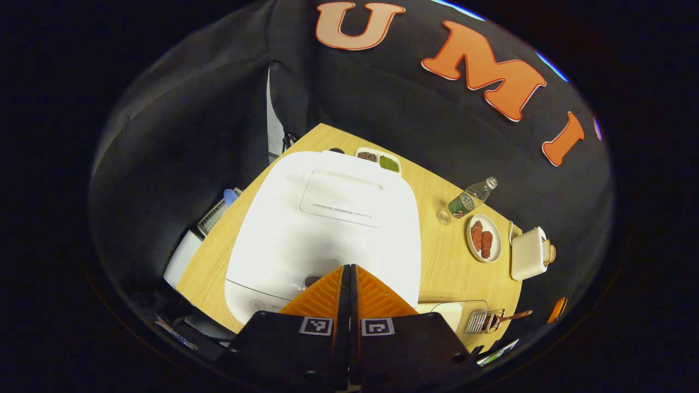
pixel (406, 121) depth beyond pixel (394, 76) (inches): 4.7
pixel (479, 157) depth estimate (inches): 18.3
pixel (218, 121) range from camera (inches): 19.9
sensor-to-pixel (254, 164) distance (inches): 40.6
pixel (396, 120) z-depth (inches): 21.7
est. distance pixel (396, 120) to pixel (240, 89) (inches): 26.1
pixel (240, 89) depth value (inches): 19.4
